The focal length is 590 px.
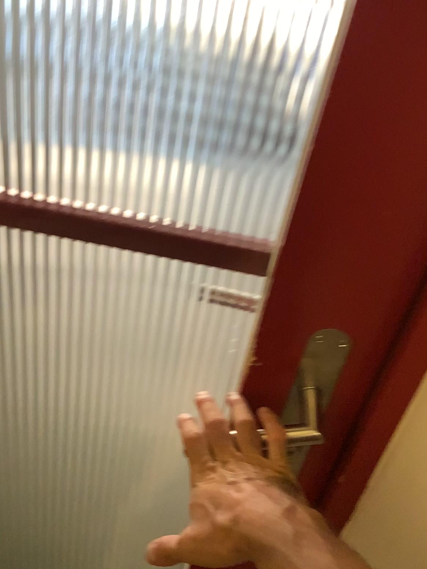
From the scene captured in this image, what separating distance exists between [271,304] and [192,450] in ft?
0.50

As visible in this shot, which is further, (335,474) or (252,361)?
(335,474)

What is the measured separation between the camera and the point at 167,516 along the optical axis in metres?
1.20

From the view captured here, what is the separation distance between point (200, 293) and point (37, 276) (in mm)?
1088

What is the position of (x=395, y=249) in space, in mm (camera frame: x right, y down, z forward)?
(146, -28, 471)

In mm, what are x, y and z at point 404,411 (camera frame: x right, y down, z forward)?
(168, 112, 521)

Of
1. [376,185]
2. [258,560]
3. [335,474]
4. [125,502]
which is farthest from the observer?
[125,502]

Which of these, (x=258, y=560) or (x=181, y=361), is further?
(x=181, y=361)

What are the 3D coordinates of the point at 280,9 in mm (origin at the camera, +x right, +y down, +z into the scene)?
(110, -456, 971)

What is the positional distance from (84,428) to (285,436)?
4.30ft

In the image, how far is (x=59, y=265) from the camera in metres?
2.34

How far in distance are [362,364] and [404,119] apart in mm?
235

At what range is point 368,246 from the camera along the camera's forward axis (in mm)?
472

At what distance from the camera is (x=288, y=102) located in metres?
1.03

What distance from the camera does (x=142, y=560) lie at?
132cm

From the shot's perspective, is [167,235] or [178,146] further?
[178,146]

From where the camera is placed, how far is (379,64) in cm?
39

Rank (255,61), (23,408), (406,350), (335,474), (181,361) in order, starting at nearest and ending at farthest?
(406,350), (335,474), (255,61), (23,408), (181,361)

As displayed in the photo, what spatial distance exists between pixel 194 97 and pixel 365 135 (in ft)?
2.56

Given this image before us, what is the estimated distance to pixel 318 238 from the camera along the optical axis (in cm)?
47

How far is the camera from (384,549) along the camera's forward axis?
1.66 feet

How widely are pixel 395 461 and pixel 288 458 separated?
0.10 meters

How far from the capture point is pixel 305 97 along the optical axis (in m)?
1.03
